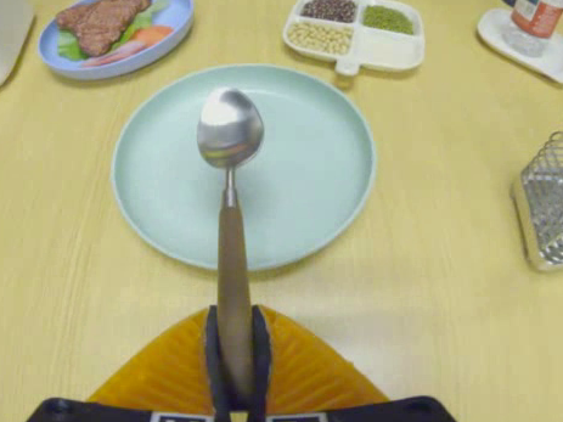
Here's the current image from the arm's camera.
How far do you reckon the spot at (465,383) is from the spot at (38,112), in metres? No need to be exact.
Estimated: 0.47 m.
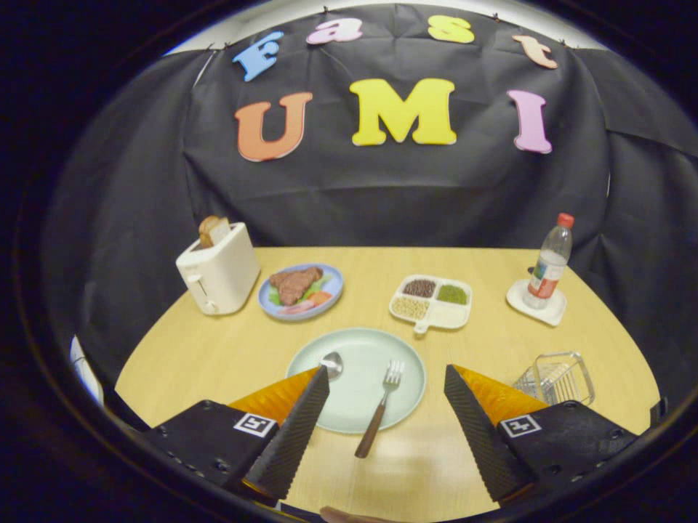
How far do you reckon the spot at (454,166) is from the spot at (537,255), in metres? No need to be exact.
Estimated: 0.43 m.
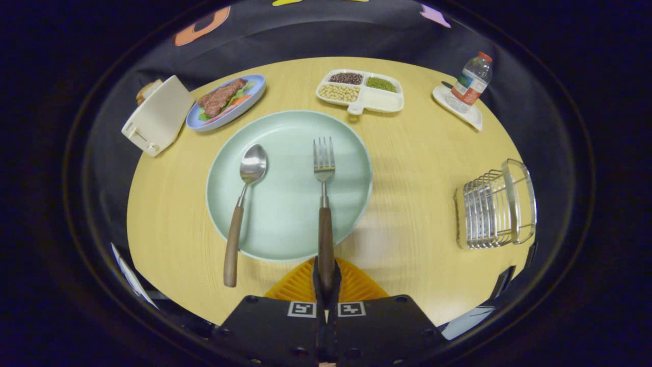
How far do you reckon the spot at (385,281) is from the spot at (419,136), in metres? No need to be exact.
Estimated: 0.24 m.
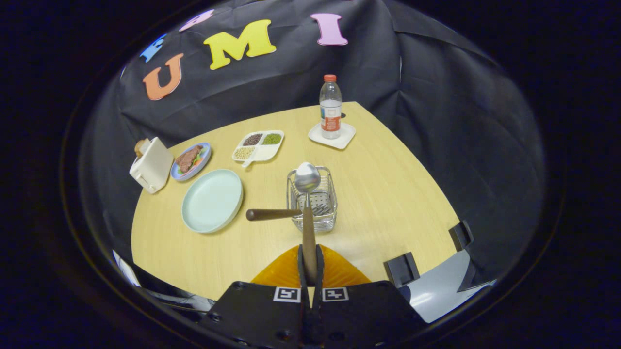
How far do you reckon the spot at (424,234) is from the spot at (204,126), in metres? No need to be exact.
Estimated: 1.04 m.
